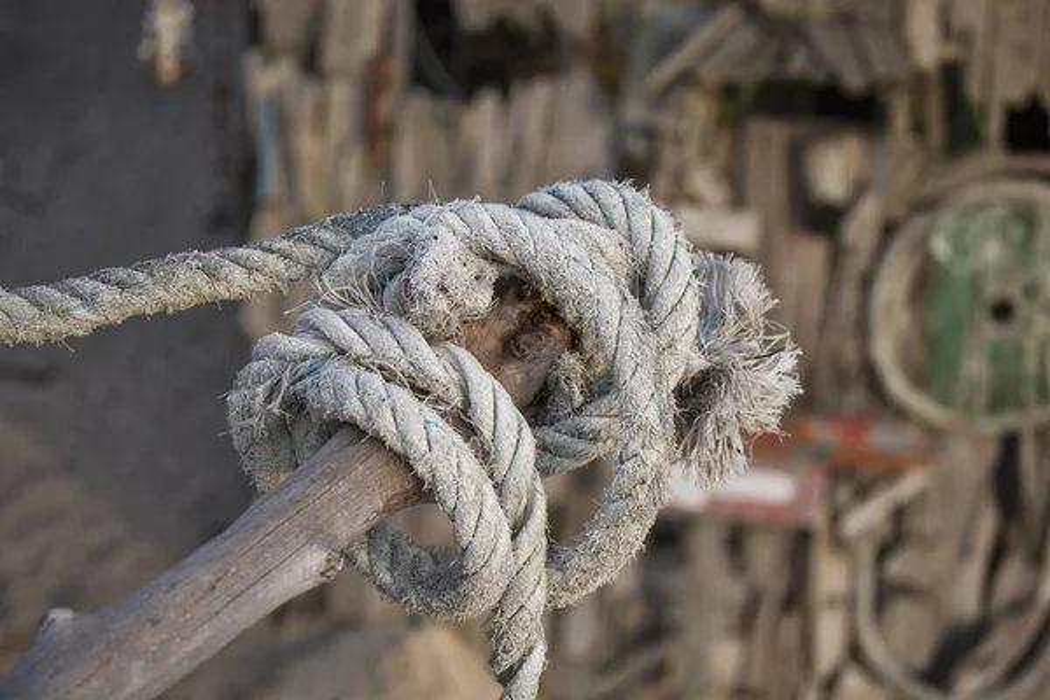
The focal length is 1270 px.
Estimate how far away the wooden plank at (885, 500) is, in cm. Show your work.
Opposite edges: (838, 537), (932, 471)
Actual size ~ 41.7 cm
Apparent size = sqrt((932 - 838)**2 + (537 - 471)**2) = 115 px
Depth = focal length * actual size / apparent size = 1270 * 41.7 / 115 = 460.5 cm
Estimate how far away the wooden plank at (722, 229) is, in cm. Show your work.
Opposite edges: (674, 216), (762, 222)
Actual size ~ 31.1 cm
Apparent size = sqrt((762 - 674)**2 + (222 - 216)**2) = 88 px
Depth = focal length * actual size / apparent size = 1270 * 31.1 / 88 = 448.8 cm
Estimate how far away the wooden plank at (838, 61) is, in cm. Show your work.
Opposite edges: (813, 21), (859, 92)
Actual size ~ 28.8 cm
Apparent size = sqrt((859 - 813)**2 + (92 - 21)**2) = 85 px
Depth = focal length * actual size / apparent size = 1270 * 28.8 / 85 = 430.3 cm
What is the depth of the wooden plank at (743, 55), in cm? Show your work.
Opposite edges: (757, 25), (709, 77)
Actual size ~ 24.5 cm
Apparent size = sqrt((757 - 709)**2 + (77 - 25)**2) = 71 px
Depth = focal length * actual size / apparent size = 1270 * 24.5 / 71 = 438.2 cm
